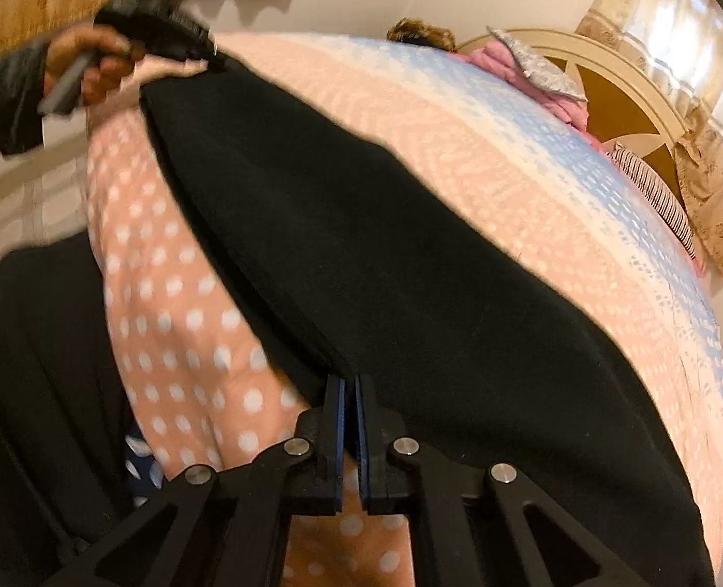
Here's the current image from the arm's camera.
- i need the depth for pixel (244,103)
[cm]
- approx. 22.6 cm
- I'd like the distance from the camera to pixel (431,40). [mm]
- approx. 1299 mm
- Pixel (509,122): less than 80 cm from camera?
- yes
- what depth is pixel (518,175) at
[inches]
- approx. 14.0 in
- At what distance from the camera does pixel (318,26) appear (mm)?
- approx. 1307 mm
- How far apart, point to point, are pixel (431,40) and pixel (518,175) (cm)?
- approx. 156.0 cm
